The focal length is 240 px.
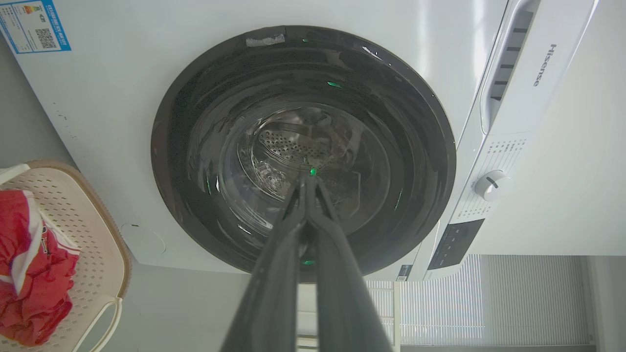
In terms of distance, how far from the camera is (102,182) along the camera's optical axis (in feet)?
1.569

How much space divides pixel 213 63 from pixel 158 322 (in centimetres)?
84.6

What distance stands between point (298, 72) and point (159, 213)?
0.429 m

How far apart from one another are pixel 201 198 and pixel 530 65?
564mm

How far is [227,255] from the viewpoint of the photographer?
0.497m

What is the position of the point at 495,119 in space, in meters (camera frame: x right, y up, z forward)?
(0.288, 0.078, 0.370)

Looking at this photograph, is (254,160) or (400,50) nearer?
(400,50)

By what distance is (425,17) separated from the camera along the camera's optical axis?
290mm

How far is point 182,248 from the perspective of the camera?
1.858 feet

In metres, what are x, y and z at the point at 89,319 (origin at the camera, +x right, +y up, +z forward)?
(-0.395, -0.269, 0.396)

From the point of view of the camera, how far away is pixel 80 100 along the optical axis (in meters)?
0.386

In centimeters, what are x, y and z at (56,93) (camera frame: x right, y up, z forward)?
(-43.8, 12.8, 38.3)

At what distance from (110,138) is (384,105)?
47.5 cm

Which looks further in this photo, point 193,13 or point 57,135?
point 57,135

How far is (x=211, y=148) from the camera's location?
0.395 metres

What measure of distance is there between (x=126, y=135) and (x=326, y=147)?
0.358 metres

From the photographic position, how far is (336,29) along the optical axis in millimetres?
297

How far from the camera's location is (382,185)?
428mm

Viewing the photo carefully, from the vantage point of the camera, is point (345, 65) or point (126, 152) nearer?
point (345, 65)

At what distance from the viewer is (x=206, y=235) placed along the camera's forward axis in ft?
1.546

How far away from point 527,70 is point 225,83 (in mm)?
429
